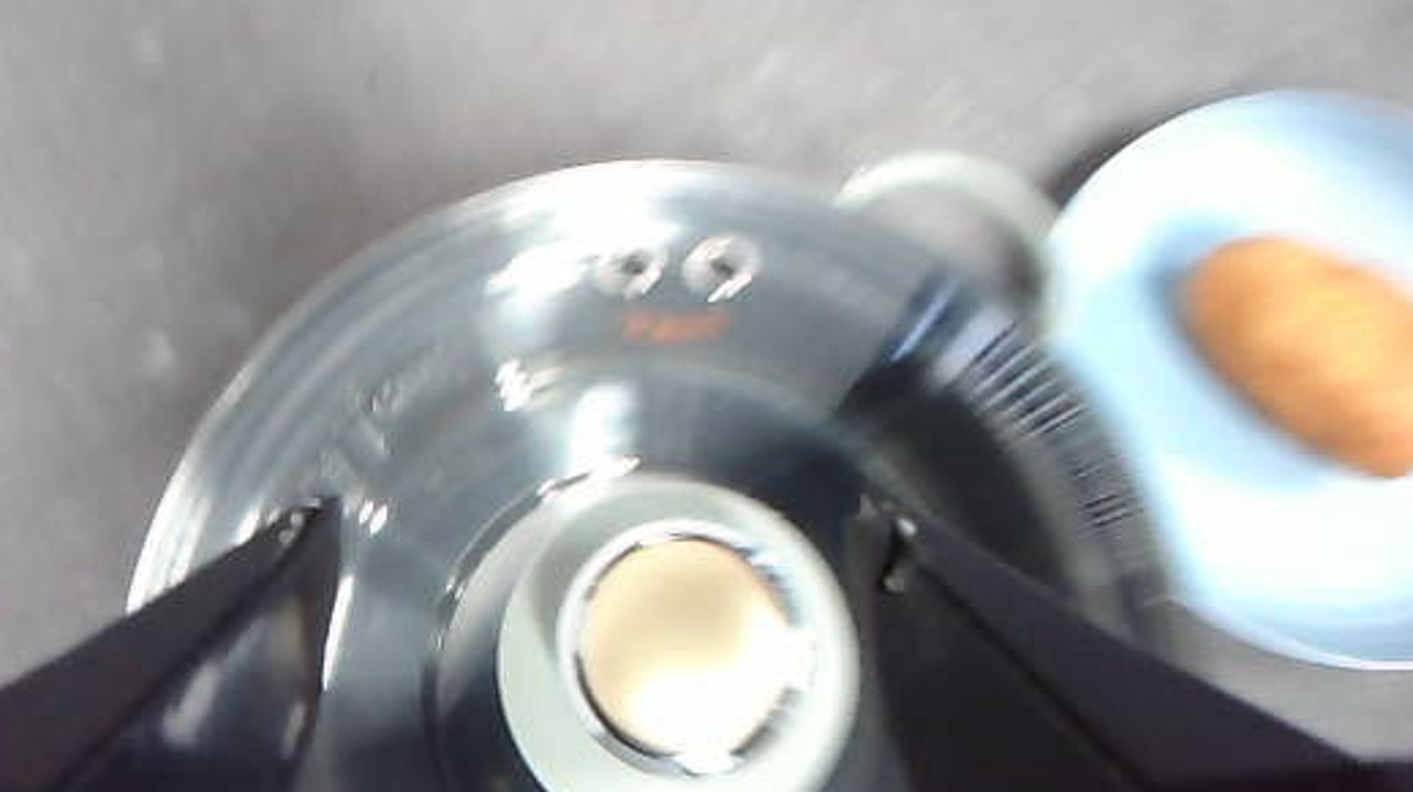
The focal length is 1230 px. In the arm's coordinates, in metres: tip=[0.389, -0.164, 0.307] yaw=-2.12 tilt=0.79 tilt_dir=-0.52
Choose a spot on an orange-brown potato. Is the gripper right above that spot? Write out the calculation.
Orange-brown potato: at (1313, 333)
Spot straight below the gripper: (616, 669)
Offset right in the image ≈ 0.219 m
Offset up in the image ≈ 0.120 m
Image right, in the arm's axes = (cos(yaw), sin(yaw)) = (cos(-2.12), sin(-2.12)) = (-0.522, -0.853)
Image up, in the arm's axes = (-sin(yaw), cos(yaw)) = (0.853, -0.522)
Move = offset right × image right + offset up × image up = 0.219 × (-0.522, -0.853) + 0.120 × (0.853, -0.522) = (-0.012, -0.249) m
Goal = tip + move = (0.389, -0.164) + (-0.012, -0.249) = (0.377, -0.413) m
Distance to move = √((-0.012)² + (-0.249)²) = 0.249 m
Lined up (within 0.02 m)? 0.249 ≥ 0.02, so no
